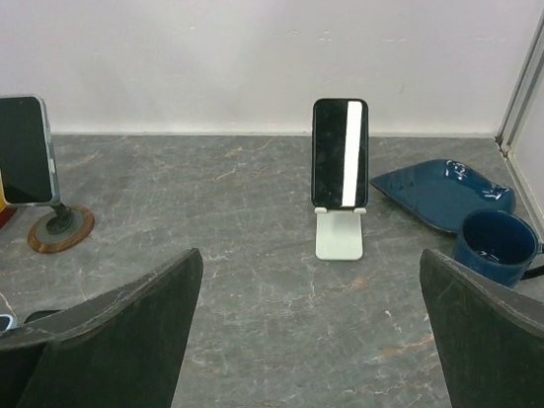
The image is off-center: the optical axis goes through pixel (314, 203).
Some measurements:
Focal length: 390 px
What would the coordinates of the black phone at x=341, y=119 be in the camera's reference frame (x right, y down, z forward), in inches? Answer: (1.4, -4.4, 20.3)
How far is the blue mug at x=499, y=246 from the closed-fingertip point along each camera axis (x right, y down, z forward)? Report x, y, z in inches, measured from the fingertips. Answer: (9.7, 1.4, 14.0)
